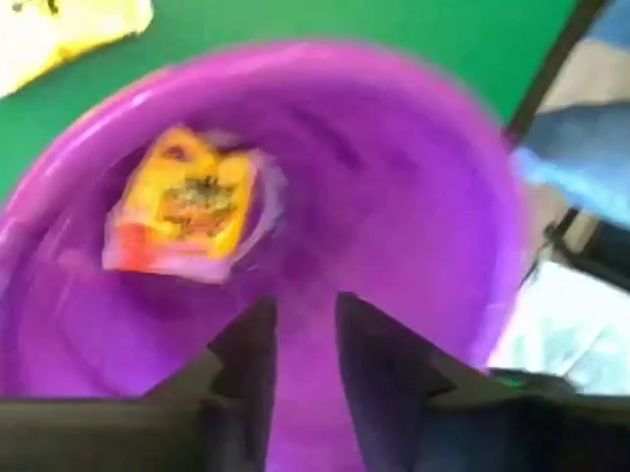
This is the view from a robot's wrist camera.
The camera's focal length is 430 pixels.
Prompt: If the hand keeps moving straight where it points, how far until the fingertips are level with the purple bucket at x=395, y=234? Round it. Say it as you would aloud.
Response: Six centimetres

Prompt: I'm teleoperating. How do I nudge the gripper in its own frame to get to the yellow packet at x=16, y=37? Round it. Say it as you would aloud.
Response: Left by eleven centimetres, up by seven centimetres, forward by nine centimetres

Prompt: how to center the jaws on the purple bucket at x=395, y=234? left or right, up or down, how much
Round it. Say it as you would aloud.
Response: Right by four centimetres, up by zero centimetres

